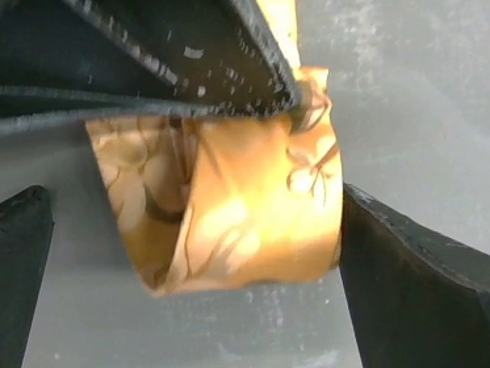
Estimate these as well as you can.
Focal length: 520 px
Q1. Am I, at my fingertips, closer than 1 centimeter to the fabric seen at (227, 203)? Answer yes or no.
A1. No.

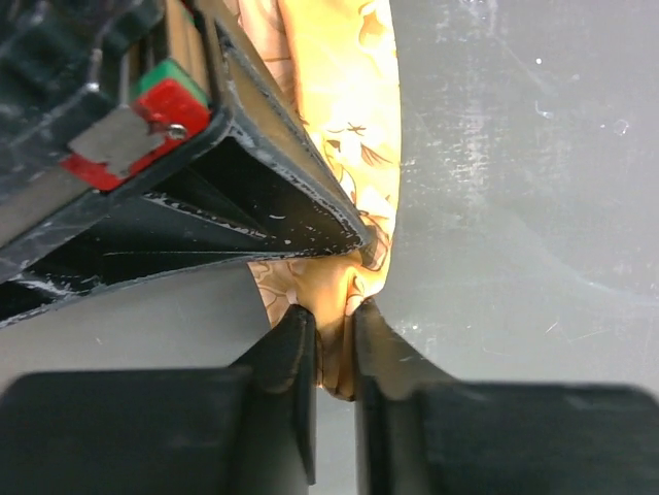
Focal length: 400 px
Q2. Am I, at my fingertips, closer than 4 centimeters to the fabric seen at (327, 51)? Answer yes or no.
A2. No.

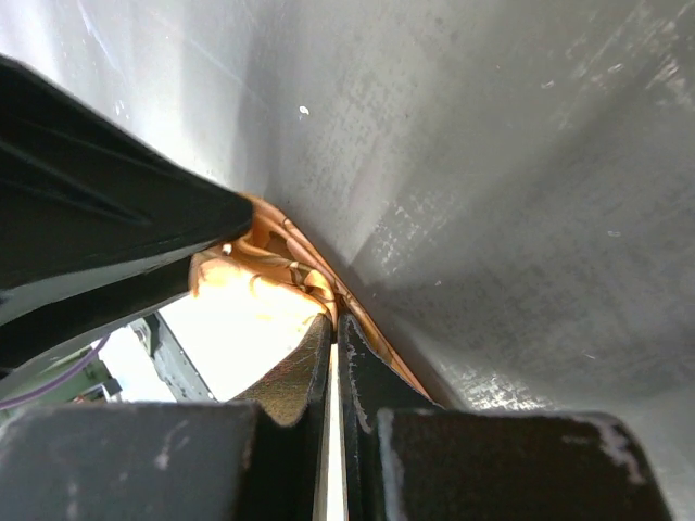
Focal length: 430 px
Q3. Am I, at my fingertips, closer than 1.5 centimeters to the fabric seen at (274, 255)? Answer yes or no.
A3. No.

